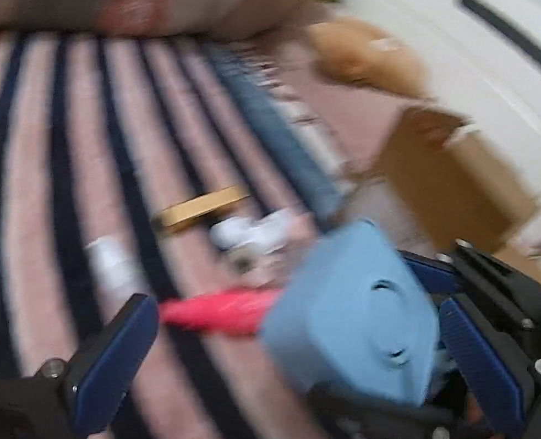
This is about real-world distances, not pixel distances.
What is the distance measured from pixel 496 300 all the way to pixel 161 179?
301 millimetres

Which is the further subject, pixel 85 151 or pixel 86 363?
pixel 85 151

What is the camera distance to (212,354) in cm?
23.2

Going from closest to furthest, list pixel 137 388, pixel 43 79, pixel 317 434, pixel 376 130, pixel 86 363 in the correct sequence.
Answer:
1. pixel 86 363
2. pixel 137 388
3. pixel 317 434
4. pixel 43 79
5. pixel 376 130

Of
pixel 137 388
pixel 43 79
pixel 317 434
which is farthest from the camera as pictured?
pixel 43 79

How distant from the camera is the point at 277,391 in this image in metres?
0.231

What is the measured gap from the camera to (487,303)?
16.0 centimetres

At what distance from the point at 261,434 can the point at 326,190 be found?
0.318 metres

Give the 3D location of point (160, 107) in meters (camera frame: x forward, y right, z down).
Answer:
(0.403, -0.143, -0.141)

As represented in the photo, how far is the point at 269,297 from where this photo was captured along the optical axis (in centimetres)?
25.5

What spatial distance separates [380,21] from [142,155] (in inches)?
35.61

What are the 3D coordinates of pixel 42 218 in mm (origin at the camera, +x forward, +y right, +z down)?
(229, -186, 2)

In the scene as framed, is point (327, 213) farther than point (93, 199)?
Yes

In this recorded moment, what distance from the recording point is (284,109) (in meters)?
0.550

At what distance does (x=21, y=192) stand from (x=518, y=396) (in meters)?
0.328

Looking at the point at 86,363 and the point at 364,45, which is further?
the point at 364,45

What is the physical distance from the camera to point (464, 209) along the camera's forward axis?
9.99 inches

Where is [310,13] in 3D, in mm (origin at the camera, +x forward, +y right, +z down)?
(732, 91, -517)

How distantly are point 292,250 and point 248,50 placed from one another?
1.768ft

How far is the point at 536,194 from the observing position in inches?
24.33

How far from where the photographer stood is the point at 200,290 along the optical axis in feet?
0.870

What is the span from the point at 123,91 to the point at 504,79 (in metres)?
0.840

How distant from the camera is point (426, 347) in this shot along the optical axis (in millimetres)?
156
